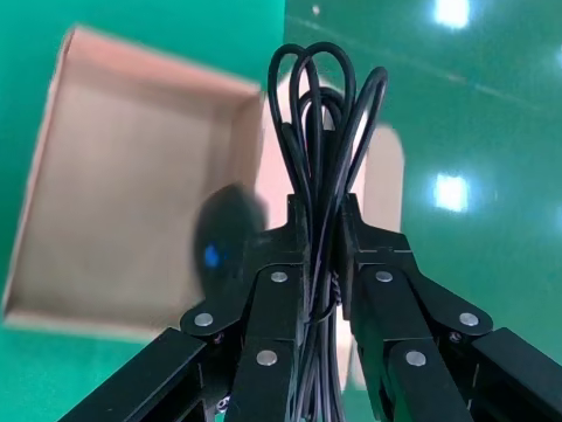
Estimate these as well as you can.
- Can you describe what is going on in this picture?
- A black two-jawed gripper is holding a bundled black cable above a green surface. Below it sit an open, empty-looking cardboard box and a blurry dark rounded object with a blue spot, which looks like a computer mouse.
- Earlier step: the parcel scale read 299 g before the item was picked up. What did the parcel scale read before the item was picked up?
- 299 g
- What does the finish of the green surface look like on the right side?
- Smooth and shiny, with bright light reflections
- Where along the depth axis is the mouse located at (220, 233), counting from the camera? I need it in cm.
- Roughly 44.6cm.
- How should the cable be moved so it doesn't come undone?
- Keep a firm grip around the bundle and move it slowly so the loops don't snag.
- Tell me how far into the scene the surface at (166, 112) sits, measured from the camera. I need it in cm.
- Roughly 44.3cm.
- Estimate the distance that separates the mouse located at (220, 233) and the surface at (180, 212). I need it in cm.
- Roughly 3.9cm.
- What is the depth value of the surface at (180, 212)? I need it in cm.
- Roughly 43.4cm.
